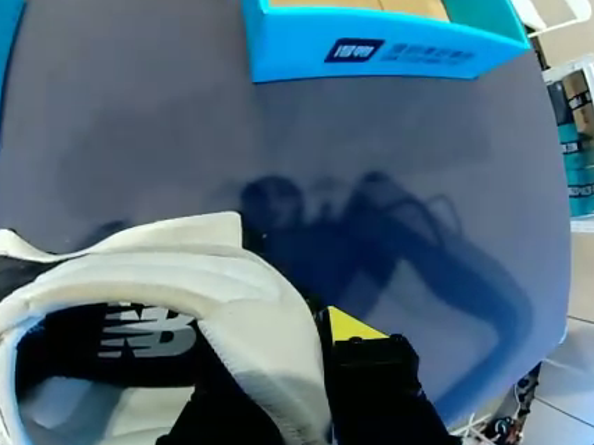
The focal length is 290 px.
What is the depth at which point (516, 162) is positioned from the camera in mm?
418

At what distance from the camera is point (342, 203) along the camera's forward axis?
0.352 metres

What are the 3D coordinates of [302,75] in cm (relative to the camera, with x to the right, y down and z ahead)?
(0.6, -17.7, 32.3)

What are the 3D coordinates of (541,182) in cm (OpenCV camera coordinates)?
(49.6, -7.0, 43.8)

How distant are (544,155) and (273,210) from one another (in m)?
0.569

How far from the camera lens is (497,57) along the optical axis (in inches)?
11.50

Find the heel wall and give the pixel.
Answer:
(251, 334)

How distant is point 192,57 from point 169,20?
77mm

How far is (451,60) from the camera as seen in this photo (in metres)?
0.309

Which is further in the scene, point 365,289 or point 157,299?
point 365,289

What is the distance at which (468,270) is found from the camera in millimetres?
398

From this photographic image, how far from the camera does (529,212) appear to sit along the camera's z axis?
43.0 cm

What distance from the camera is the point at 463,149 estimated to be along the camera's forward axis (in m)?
0.388

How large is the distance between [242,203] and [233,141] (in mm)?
73

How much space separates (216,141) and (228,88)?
6.7cm

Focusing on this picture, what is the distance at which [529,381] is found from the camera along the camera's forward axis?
4.817 ft

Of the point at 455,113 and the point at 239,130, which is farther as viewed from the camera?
the point at 455,113
